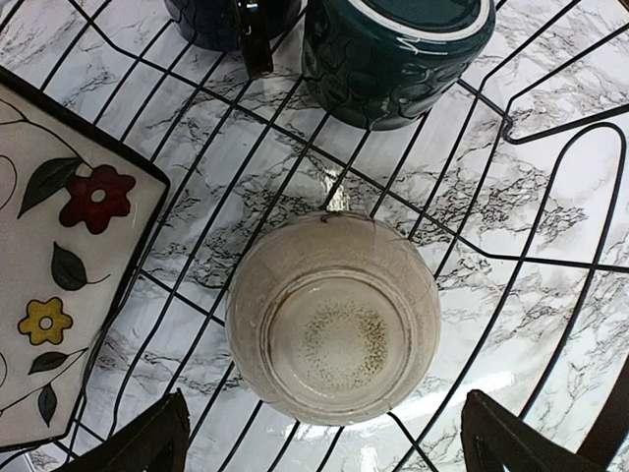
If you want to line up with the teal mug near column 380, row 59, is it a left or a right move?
right

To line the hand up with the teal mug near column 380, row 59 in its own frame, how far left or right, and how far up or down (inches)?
right: 0.9 inches and up: 4.1 inches

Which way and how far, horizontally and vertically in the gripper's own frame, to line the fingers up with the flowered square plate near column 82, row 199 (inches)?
left: 4.8 inches and up: 2.0 inches

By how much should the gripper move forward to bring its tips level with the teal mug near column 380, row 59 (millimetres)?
73 millimetres

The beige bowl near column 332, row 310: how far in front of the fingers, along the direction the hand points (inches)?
1.6 inches

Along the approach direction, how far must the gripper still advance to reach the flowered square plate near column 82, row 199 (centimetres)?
7.2 centimetres

